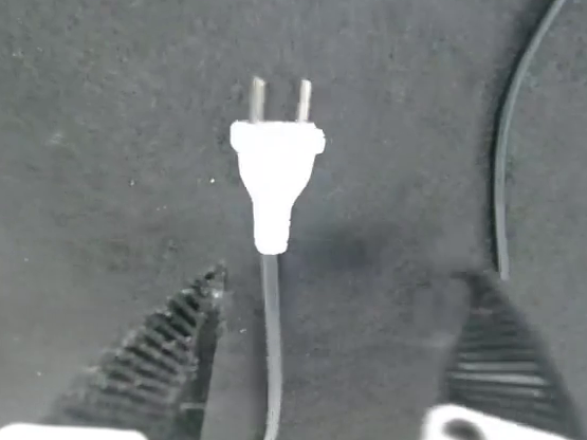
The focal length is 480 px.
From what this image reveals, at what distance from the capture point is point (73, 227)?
16.1 centimetres

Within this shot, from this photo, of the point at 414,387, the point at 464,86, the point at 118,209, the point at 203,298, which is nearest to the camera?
the point at 203,298

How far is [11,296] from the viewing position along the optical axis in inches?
6.98

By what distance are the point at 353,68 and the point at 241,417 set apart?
144 mm

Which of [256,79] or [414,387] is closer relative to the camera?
[256,79]

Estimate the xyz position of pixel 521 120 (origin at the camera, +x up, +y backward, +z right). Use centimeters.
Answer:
(2.7, -13.3, 6.2)

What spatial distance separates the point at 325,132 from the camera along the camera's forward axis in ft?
0.46

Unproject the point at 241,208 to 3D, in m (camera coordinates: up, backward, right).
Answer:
(0.004, -0.152, -0.017)

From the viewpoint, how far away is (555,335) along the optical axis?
165 millimetres

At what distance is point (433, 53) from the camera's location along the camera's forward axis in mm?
127

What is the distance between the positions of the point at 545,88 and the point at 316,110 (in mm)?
60

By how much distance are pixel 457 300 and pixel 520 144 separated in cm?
5.5

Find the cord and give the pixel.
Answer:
(272, 370)

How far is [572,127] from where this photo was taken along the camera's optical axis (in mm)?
133

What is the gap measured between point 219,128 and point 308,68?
0.03 m

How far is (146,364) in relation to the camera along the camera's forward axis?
0.298ft

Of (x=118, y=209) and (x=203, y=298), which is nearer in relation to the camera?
(x=203, y=298)

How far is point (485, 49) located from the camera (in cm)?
12.5
